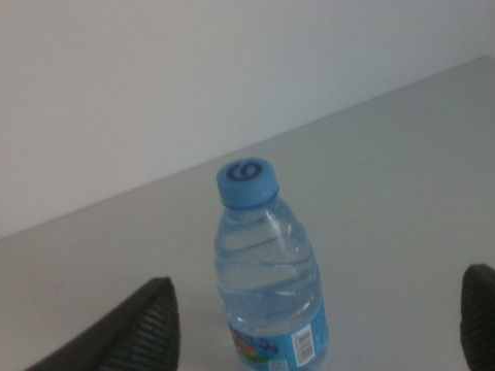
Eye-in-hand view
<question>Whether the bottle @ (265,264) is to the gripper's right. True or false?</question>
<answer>False.</answer>
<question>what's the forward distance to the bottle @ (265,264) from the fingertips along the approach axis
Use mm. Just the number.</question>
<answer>127</answer>
